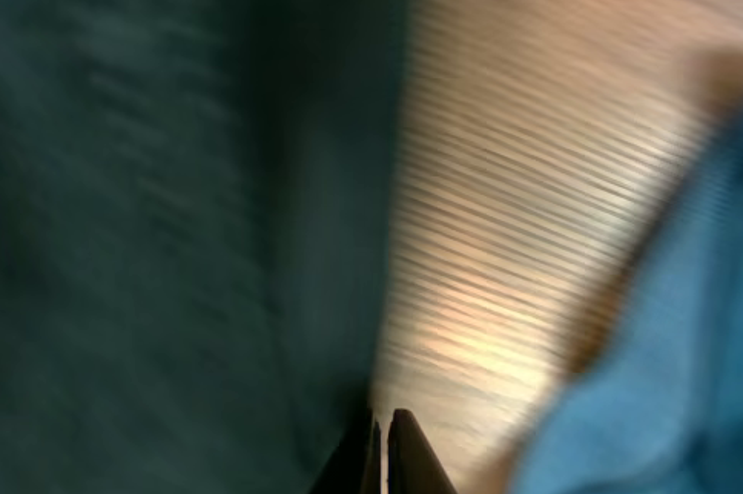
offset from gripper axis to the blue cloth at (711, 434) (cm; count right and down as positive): 10.3, 4.8
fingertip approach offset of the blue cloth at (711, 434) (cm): 4.6
